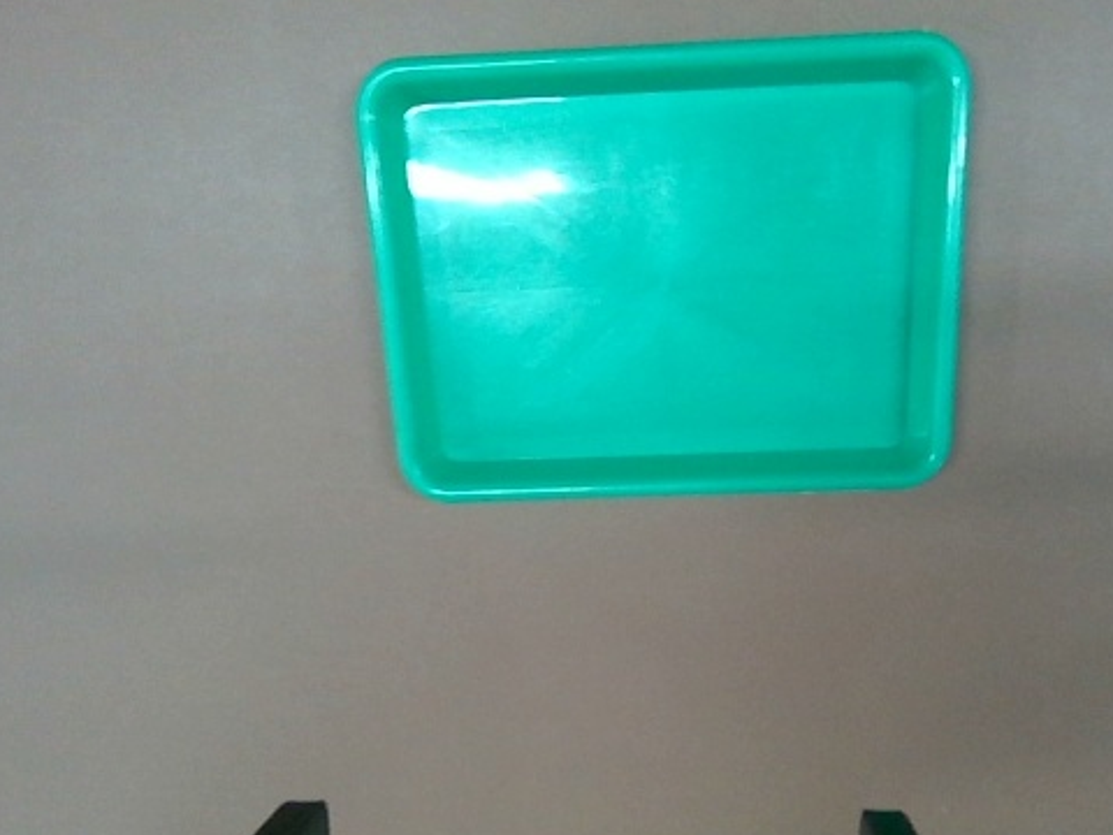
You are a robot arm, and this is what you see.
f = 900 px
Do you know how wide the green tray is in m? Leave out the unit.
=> 0.336
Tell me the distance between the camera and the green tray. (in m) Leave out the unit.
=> 0.538
